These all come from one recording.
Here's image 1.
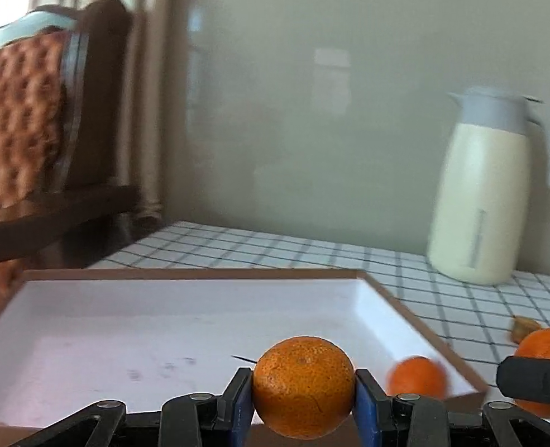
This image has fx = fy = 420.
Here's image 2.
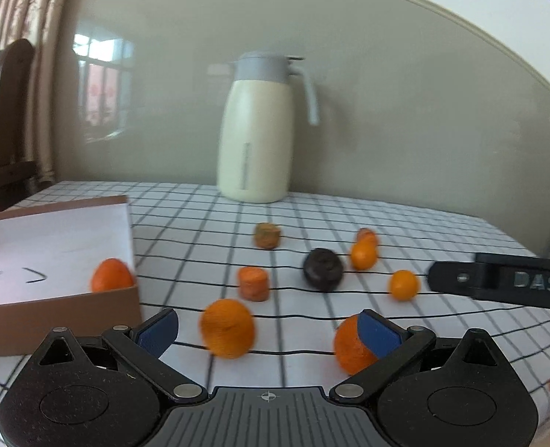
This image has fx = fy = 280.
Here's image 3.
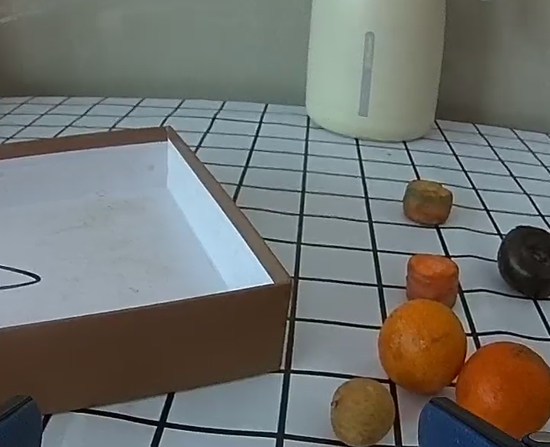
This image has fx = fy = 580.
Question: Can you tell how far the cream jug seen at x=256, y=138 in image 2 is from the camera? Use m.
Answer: Roughly 0.440 m.

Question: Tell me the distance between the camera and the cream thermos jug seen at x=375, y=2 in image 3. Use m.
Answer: Somewhere near 0.483 m.

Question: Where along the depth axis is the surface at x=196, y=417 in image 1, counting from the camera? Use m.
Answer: Maybe 0.087 m.

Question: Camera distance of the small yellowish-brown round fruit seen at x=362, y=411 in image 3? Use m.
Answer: The depth is 0.200 m.

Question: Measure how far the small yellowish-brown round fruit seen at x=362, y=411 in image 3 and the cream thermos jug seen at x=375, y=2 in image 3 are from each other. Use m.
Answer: Best guess: 0.393 m.

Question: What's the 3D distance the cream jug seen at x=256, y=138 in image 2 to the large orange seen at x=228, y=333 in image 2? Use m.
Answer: I get 0.354 m.

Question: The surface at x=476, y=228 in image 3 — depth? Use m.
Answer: About 0.389 m.

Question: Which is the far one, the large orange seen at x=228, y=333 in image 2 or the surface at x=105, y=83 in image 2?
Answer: The surface at x=105, y=83 in image 2, I'd say.

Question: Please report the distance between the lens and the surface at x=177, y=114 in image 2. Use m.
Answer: 0.545 m from the camera.

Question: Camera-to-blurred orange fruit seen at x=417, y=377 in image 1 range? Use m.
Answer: It's roughly 0.250 m from the lens.

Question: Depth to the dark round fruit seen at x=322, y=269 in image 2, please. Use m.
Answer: It's roughly 0.249 m from the lens.

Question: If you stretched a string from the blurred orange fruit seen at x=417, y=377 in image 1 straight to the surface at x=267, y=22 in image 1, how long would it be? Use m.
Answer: I get 0.619 m.

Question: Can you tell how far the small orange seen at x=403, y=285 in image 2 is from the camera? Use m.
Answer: Maybe 0.240 m.

